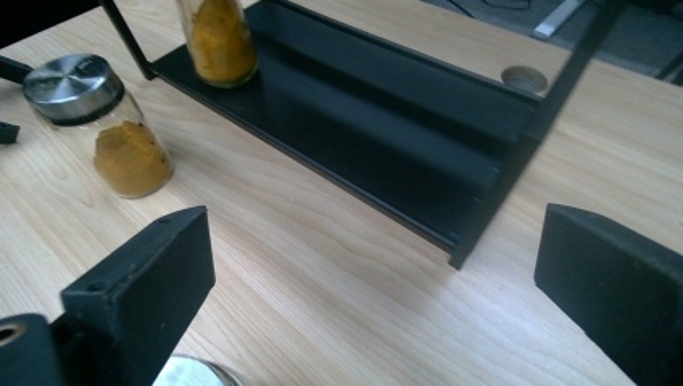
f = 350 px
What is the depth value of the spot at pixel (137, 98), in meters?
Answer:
Approximately 0.362 m.
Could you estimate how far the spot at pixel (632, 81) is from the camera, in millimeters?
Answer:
It's roughly 355 mm from the lens.
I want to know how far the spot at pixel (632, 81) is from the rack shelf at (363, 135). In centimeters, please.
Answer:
That's roughly 28.9 cm.
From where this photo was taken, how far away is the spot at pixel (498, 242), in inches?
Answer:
The camera is 10.2 in from the spot at pixel (498, 242).
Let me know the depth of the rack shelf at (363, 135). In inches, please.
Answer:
12.2 in.
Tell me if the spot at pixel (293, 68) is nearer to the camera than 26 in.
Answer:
Yes
